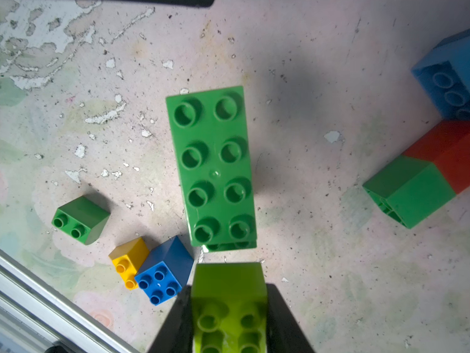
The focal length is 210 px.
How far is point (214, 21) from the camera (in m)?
0.166
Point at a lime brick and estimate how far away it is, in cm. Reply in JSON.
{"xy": [230, 281], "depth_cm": 8.8}
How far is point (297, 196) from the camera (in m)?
0.193
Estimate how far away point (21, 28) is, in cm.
17.4
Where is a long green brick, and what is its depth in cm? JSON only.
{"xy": [213, 165], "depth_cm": 8.9}
